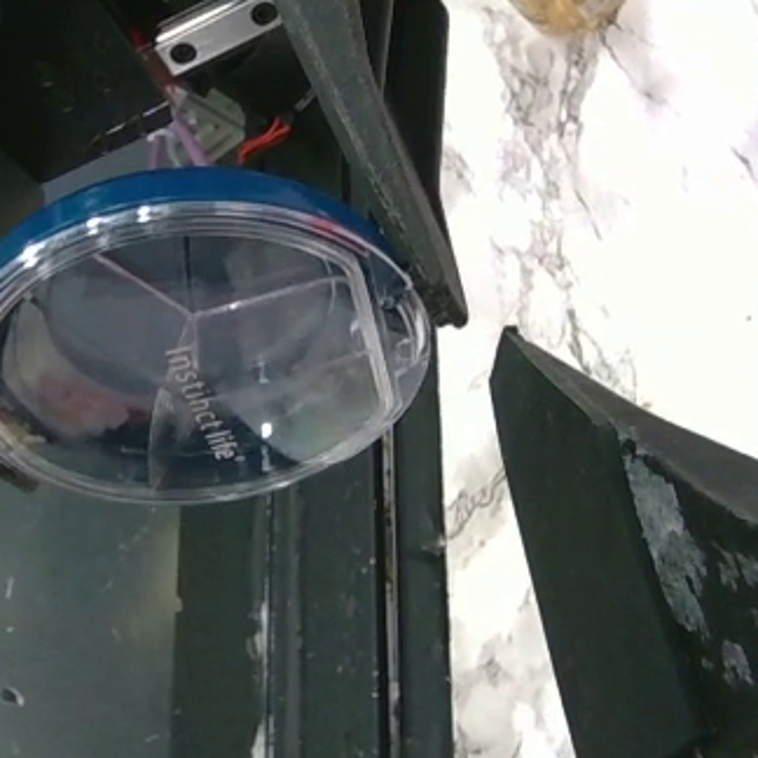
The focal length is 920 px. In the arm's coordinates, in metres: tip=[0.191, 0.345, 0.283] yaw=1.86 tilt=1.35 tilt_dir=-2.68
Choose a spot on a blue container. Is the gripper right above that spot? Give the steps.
Blue container: at (188, 338)
Going straight down, the gripper lands at: (230, 365)
Error right in the image ≈ 0.000 m
Error up in the image ≈ 0.002 m
Image right, in the arm's axes = (cos(yaw), sin(yaw)) = (cos(1.86), sin(1.86)) = (-0.285, 0.958)
Image up, in the arm's axes = (-sin(yaw), cos(yaw)) = (-0.958, -0.285)
Move = error right × image right + error up × image up = 0.000 × (-0.285, 0.958) + 0.002 × (-0.958, -0.285) = (-0.002, -0.001) m
Goal = tip + move = (0.191, 0.345) + (-0.002, -0.001) = (0.189, 0.344) m
Length of the move = √((-0.002)² + (-0.001)²) = 0.002 m
Lined up (within 0.02 m)? 0.002 < 0.02, so yes
